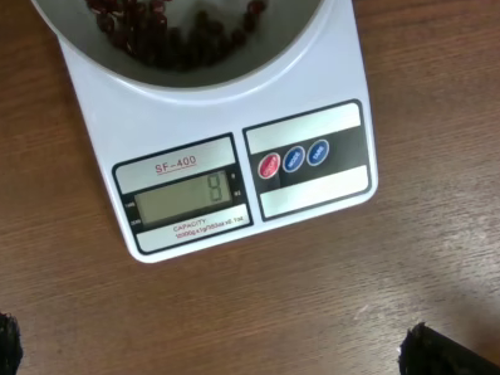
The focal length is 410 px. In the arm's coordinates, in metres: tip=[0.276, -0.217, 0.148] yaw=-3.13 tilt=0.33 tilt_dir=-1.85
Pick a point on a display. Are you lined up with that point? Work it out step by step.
Display: pixel (201, 193)
Where the gripper would land: (192, 225)
Gap right in the picture ~ 0.005 m
Gap up in the picture ~ 0.019 m
Picture right, in the arm's axes = (cos(yaw), sin(yaw)) = (cos(-3.13), sin(-3.13)) = (-1.000, -0.012)
Picture up, in the arm's axes = (-sin(yaw), cos(yaw)) = (0.012, -1.000)
Move = gap right * picture right + gap up * picture up = 0.005 * (-1.000, -0.012) + 0.019 * (0.012, -1.000) = (-0.005, -0.019) m
Goal = tip + move = (0.276, -0.217) + (-0.005, -0.019) = (0.271, -0.236) m
Length of the move = sqrt((-0.005)**2 + (-0.019)**2) = 0.01965 m
Lined up (within 0.02 m)? 0.01965 < 0.02, so yes
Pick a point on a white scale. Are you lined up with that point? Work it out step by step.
White scale: pixel (235, 162)
Where the gripper would land: (192, 225)
Gap right in the picture ~ 0.023 m
Gap up in the picture ~ 0.036 m
Picture right, in the arm's axes = (cos(yaw), sin(yaw)) = (cos(-3.13), sin(-3.13)) = (-1.000, -0.012)
Picture up, in the arm's axes = (-sin(yaw), cos(yaw)) = (0.012, -1.000)
Move = gap right * picture right + gap up * picture up = 0.023 * (-1.000, -0.012) + 0.036 * (0.012, -1.000) = (-0.023, -0.036) m
Goal = tip + move = (0.276, -0.217) + (-0.023, -0.036) = (0.253, -0.253) m
Length of the move = sqrt((-0.023)**2 + (-0.036)**2) = 0.043 m
Lined up (within 0.02 m)? 0.043 >= 0.02, so no
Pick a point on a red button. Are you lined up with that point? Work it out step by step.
Red button: pixel (271, 161)
Where the gripper would land: (192, 225)
Gap right in the picture ~ 0.044 m
Gap up in the picture ~ 0.036 m
Picture right, in the arm's axes = (cos(yaw), sin(yaw)) = (cos(-3.13), sin(-3.13)) = (-1.000, -0.012)
Picture up, in the arm's axes = (-sin(yaw), cos(yaw)) = (0.012, -1.000)
Move = gap right * picture right + gap up * picture up = 0.044 * (-1.000, -0.012) + 0.036 * (0.012, -1.000) = (-0.044, -0.037) m
Goal = tip + move = (0.276, -0.217) + (-0.044, -0.037) = (0.232, -0.254) m
Length of the move = sqrt((-0.044)**2 + (-0.037)**2) = 0.057 m
Lined up (within 0.02 m)? 0.057 >= 0.02, so no
